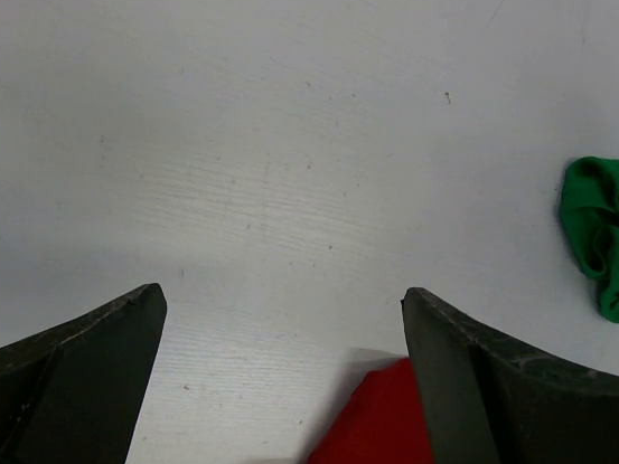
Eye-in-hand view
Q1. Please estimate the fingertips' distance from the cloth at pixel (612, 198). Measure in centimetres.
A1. 40.4 centimetres.

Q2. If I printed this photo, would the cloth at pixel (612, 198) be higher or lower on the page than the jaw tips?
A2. Higher.

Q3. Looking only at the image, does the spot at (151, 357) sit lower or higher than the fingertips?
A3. Lower.

